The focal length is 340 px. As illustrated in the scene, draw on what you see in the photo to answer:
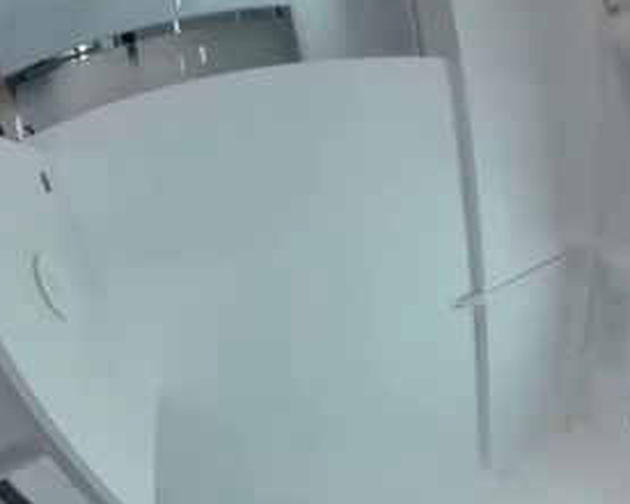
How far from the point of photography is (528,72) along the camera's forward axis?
139.6cm

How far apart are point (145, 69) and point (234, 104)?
8.192 feet

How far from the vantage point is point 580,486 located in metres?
1.483

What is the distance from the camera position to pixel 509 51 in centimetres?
134.6

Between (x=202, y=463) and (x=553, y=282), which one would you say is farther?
(x=553, y=282)

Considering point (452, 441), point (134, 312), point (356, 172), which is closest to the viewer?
point (134, 312)

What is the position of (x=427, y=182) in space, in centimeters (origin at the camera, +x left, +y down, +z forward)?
(-43.7, -29.4, 136.2)

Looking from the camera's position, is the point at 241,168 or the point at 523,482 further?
the point at 523,482

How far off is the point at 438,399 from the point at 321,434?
2.082 feet

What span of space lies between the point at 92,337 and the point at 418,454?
155.8 cm

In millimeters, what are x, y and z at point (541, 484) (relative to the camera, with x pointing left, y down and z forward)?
(-1469, 1508, 1599)

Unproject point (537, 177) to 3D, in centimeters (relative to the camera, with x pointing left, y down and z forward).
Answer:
(-105.3, -41.8, 149.6)

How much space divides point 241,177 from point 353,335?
0.707m

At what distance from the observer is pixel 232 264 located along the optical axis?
116.3 centimetres

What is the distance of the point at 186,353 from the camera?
3.727 feet

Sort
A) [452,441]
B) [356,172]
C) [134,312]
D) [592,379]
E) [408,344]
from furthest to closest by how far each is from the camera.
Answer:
[592,379] > [452,441] > [408,344] > [356,172] > [134,312]

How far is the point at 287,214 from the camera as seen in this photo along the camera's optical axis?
1.204 meters

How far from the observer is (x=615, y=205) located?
1.659m

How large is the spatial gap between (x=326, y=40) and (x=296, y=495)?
3355mm

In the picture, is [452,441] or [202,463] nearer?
[202,463]

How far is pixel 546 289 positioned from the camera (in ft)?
5.289

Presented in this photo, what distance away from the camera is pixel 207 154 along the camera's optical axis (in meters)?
1.106

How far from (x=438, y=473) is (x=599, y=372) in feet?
4.637
